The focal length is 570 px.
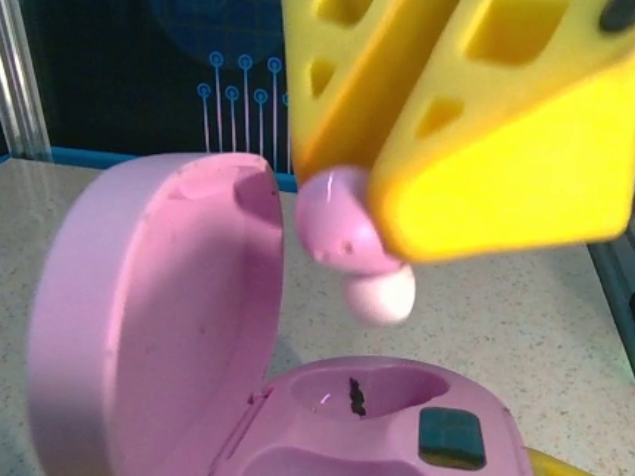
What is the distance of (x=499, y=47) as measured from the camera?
0.078 meters

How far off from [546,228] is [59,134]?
0.845m

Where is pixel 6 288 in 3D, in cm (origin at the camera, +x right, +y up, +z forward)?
(-25.8, -4.3, 49.2)

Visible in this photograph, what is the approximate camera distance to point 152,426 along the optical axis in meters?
0.064

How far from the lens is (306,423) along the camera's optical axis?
7.4 cm

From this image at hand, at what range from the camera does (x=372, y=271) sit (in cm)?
8.2

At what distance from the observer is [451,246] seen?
0.261 ft

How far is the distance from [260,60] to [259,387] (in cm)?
66.2

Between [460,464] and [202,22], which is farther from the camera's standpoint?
[202,22]

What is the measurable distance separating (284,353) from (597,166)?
1.202 ft

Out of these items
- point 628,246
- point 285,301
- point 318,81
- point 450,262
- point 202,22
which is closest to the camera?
point 318,81

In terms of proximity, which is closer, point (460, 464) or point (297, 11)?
point (460, 464)

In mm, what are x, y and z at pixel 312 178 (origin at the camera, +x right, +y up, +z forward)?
(-1, 8, 83)

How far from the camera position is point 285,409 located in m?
0.078

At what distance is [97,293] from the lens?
4.8cm

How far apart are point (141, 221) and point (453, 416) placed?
0.159ft

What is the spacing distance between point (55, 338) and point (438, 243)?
50mm

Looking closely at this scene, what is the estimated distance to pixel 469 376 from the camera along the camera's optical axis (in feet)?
1.310

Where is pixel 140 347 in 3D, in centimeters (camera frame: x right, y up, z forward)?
(-1.9, -1.2, 6.4)

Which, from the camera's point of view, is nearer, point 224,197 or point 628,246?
point 224,197

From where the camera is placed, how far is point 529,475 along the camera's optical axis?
0.212ft

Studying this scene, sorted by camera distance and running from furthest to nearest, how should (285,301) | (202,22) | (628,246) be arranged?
(202,22), (628,246), (285,301)

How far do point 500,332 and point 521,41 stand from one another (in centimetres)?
40.4
